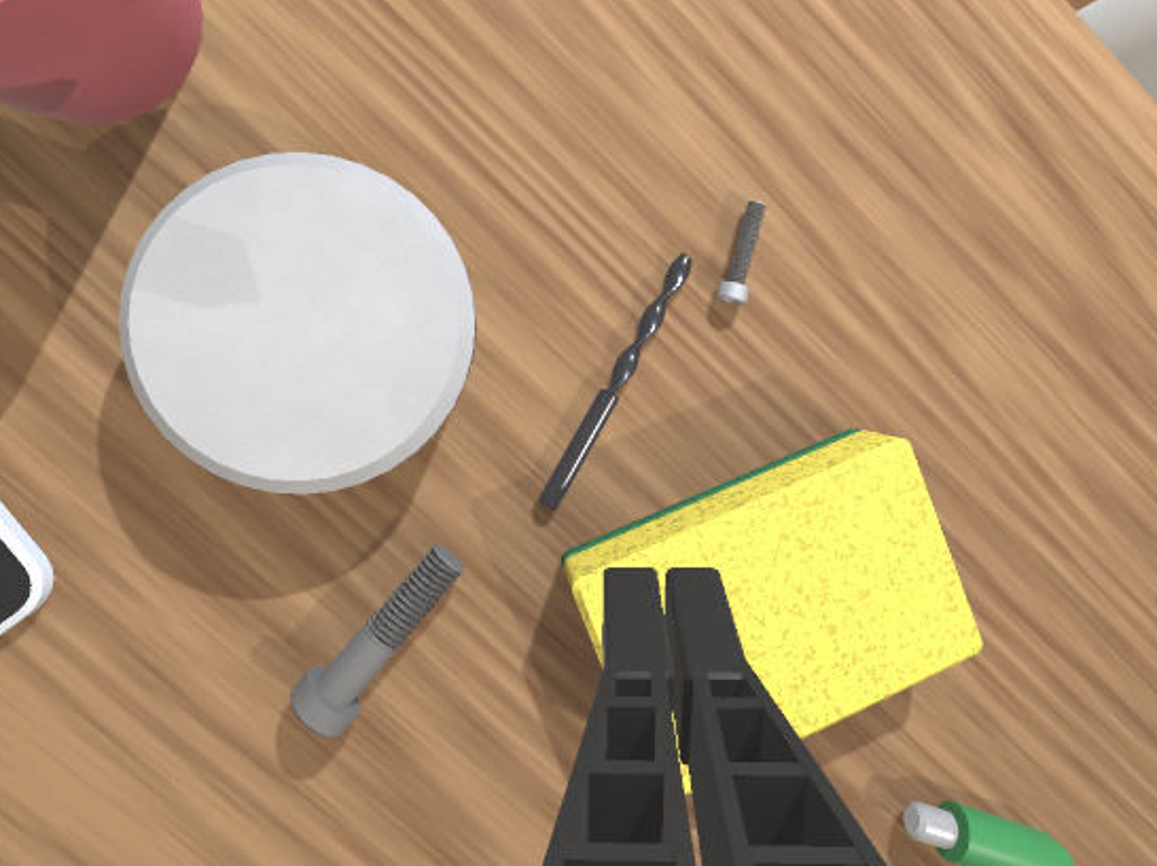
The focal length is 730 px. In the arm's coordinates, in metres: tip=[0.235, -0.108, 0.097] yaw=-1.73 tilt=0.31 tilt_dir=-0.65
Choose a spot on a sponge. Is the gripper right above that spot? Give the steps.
Sponge: pixel (810, 574)
Spot straight below the gripper: (568, 473)
Gap right in the image ≈ 0.065 m
Gap up in the image ≈ -0.025 m
Image right, in the arm's axes = (cos(yaw), sin(yaw)) = (cos(-1.73), sin(-1.73)) = (-0.159, -0.987)
Image up, in the arm's axes = (-sin(yaw), cos(yaw)) = (0.987, -0.159)
Move = gap right · image right + gap up · image up = 0.065 · (-0.159, -0.987) + (-0.025) · (0.987, -0.159) = (-0.035, -0.060) m
Goal = tip + move = (0.235, -0.108) + (-0.035, -0.060) = (0.200, -0.168) m
Distance to move = √((-0.035)² + (-0.060)²) = 0.069 m
Lined up (within 0.02 m)? 0.069 ≥ 0.02, so no
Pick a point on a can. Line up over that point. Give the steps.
Can: pixel (297, 322)
Spot straight below the gripper: (568, 473)
Gap right in the image ≈ -0.070 m
Gap up in the image ≈ 0.043 m
Image right, in the arm's axes = (cos(yaw), sin(yaw)) = (cos(-1.73), sin(-1.73)) = (-0.159, -0.987)
Image up, in the arm's axes = (-sin(yaw), cos(yaw)) = (0.987, -0.159)
Move = gap right · image right + gap up · image up = -0.070 · (-0.159, -0.987) + 0.043 · (0.987, -0.159) = (0.054, 0.062) m
Goal = tip + move = (0.235, -0.108) + (0.054, 0.062) = (0.289, -0.046) m
Distance to move = √(0.054² + 0.062²) = 0.082 m
Lined up before moving (within 0.02 m)? 0.082 ≥ 0.02, so no
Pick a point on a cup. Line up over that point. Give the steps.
Cup: pixel (58, 9)
Spot straight below the gripper: (568, 473)
Gap right in the image ≈ -0.104 m
Gap up in the image ≈ 0.101 m
Image right, in the arm's axes = (cos(yaw), sin(yaw)) = (cos(-1.73), sin(-1.73)) = (-0.159, -0.987)
Image up, in the arm's axes = (-sin(yaw), cos(yaw)) = (0.987, -0.159)
Move = gap right · image right + gap up · image up = -0.104 · (-0.159, -0.987) + 0.101 · (0.987, -0.159) = (0.116, 0.087) m
Goal = tip + move = (0.235, -0.108) + (0.116, 0.087) = (0.351, -0.021) m
Distance to move = √(0.116² + 0.087²) = 0.145 m
Lined up before moving (within 0.02 m)? 0.145 ≥ 0.02, so no
